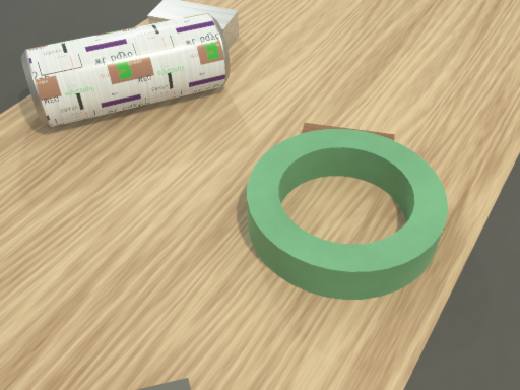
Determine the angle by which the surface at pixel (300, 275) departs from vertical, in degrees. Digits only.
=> 0
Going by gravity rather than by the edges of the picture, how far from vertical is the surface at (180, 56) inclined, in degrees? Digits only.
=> 35
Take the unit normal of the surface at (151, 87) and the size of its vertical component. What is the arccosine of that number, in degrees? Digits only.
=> 87
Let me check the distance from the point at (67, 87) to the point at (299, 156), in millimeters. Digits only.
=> 156
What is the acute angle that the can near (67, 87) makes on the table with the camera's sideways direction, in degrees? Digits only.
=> 22
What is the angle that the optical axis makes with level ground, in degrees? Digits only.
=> 46
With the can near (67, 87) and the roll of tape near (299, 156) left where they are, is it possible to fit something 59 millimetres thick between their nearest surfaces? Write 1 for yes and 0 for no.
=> 1
